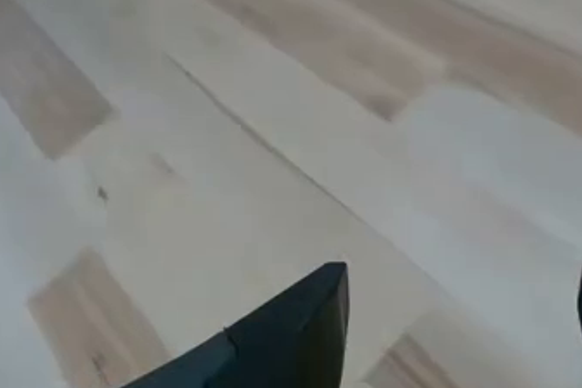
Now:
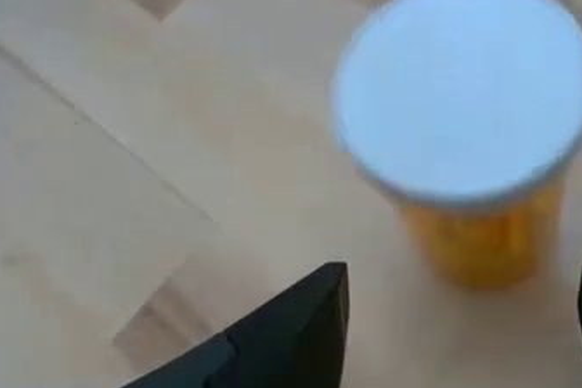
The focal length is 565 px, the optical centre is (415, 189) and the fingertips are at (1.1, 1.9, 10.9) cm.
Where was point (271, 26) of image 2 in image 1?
[482, 135]
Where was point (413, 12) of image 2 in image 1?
out of view
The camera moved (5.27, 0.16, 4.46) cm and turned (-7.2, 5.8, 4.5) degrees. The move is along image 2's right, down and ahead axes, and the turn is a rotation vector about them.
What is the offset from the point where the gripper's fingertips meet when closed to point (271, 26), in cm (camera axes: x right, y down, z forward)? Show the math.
Match in image 1: (482, 135)
Lens distortion: small
Without the rotation = (482, 135) rotated by (7.2, -5.8, -4.5) degrees = (418, 60)
Disparity in x = 418 - 271 = 147 px
Pixels from centre = 418 - 415 = 3 px
Depth = (focal length * move right - pixels from centre * move ahead) / disparity = (565 * 5.27 - 3 * 4.46) / 147 = (2977.55 - 13.38) / 147 = 2964.17 / 147 = 20.2 cm
Right of the camera = (x - centre x) * depth / focal length = (271 - 415) * 20.2 / 565 = -5.1 cm
Down from the camera = (y - centre y) * depth / focal length = (26 - 189) * 20.2 / 565 = -5.8 cm
Offset = (right, down, depth) - fingertips = (-5.1, -5.8, 20.2) - (1.1, 1.9, 10.9) = (-6.2, -7.7, 9.3) cm
If I closed now, would that point be between the fingertips? no
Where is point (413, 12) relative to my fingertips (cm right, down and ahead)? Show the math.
Match in image 1: out of view, so can't triangulate
Depth by eye: about 10.7 cm
Right of the camera = (x - centre x) * depth / focal length = (413 - 415) * 10.7 / 565 = 0.0 cm
Down from the camera = (y - centre y) * depth / focal length = (12 - 189) * 10.7 / 565 = -3.4 cm
Offset = (right, down, depth) - fingertips = (0.0, -3.4, 10.7) - (1.1, 1.9, 10.9) = (-1.1, -5.3, -0.2) cm
If I closed now, would that point be between the fingertips? no
